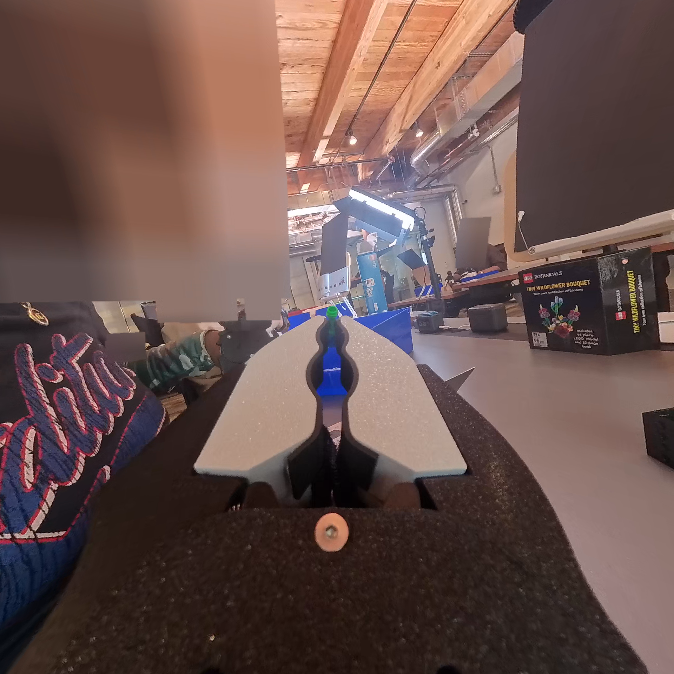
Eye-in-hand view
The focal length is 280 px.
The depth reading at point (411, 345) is 66.2cm.
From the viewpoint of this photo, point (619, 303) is 36.3cm away.
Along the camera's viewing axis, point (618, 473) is 19.3cm out.
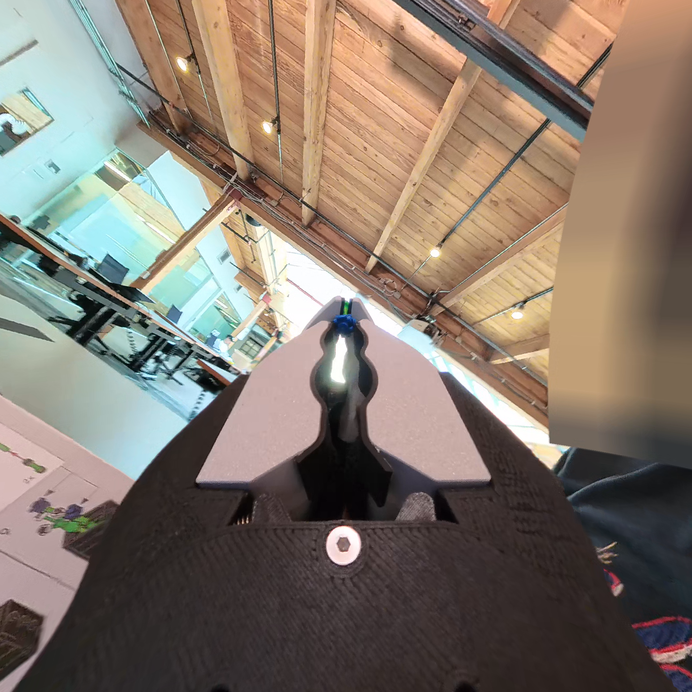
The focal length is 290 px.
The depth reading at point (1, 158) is 359.7cm.
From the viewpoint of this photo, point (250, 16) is 269.7cm away.
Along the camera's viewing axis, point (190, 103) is 413.7cm out.
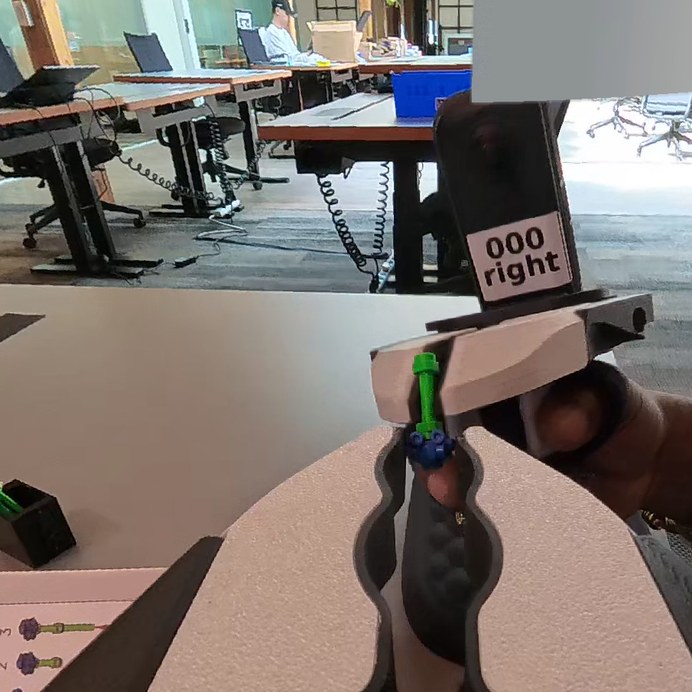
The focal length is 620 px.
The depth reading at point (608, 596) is 7.4cm.
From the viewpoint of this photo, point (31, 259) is 374.4cm away.
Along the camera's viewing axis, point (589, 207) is 412.5cm out.
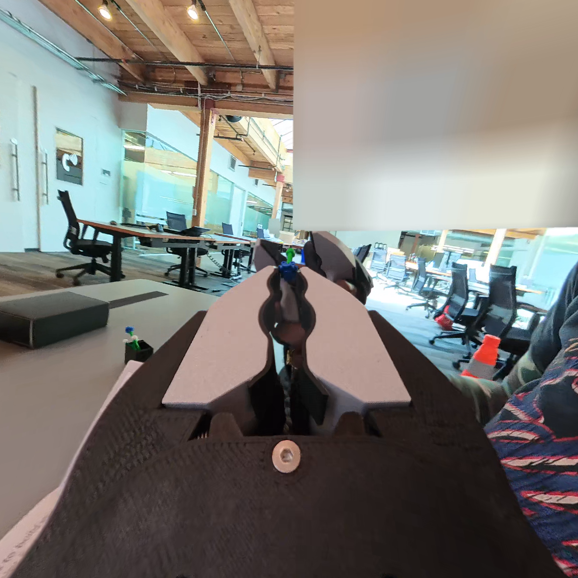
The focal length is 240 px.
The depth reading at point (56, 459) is 21.2cm.
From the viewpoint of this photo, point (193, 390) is 6.6cm away.
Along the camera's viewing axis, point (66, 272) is 312.0cm out.
